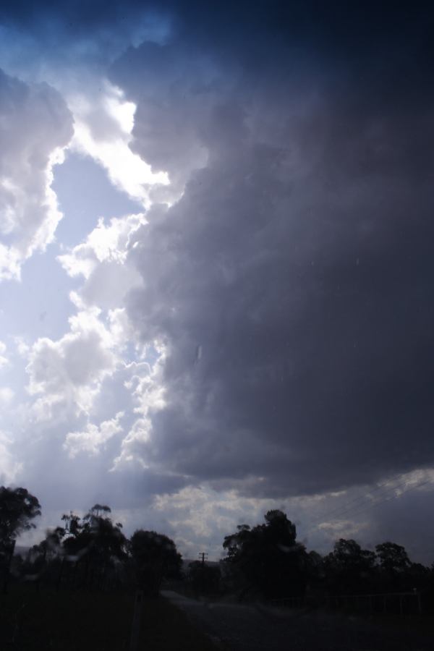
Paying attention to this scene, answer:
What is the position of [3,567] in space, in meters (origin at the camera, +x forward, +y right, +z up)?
(58.81, -24.86, -28.23)

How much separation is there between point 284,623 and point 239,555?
5165 centimetres

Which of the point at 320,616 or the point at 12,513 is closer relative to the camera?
the point at 320,616

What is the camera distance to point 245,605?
215 feet

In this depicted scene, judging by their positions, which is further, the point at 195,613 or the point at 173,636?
the point at 195,613

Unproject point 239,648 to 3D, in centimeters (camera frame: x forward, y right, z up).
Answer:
(1655, 72, -1060)

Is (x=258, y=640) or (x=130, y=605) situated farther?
(x=130, y=605)

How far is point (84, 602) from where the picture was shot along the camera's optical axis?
151ft

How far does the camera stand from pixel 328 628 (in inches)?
1024

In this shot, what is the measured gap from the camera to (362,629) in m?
25.3

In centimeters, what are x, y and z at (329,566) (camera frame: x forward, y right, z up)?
(7750, 1729, -3698)

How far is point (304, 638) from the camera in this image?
67.0 feet

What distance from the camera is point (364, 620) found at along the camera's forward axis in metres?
34.2

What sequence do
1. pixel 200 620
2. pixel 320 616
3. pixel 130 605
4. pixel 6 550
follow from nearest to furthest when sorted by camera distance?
pixel 200 620 < pixel 320 616 < pixel 130 605 < pixel 6 550

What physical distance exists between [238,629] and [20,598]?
26.5 m

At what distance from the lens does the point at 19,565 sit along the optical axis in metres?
73.4

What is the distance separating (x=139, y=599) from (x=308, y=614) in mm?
36497

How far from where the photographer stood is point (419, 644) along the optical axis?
734 inches

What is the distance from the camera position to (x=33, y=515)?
79438mm

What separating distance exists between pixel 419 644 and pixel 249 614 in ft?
86.9

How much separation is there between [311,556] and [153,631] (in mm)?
63263

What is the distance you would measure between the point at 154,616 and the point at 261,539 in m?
46.6

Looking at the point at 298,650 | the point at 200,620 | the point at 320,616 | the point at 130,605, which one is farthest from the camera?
the point at 130,605
